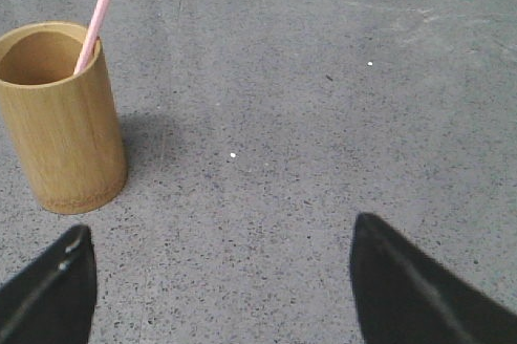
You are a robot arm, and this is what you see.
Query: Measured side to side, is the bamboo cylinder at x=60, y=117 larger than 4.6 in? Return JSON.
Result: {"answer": false}
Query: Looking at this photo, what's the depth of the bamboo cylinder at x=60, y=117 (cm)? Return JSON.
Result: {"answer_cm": 34.3}
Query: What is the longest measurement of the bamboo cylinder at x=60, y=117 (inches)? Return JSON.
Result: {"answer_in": 5.9}
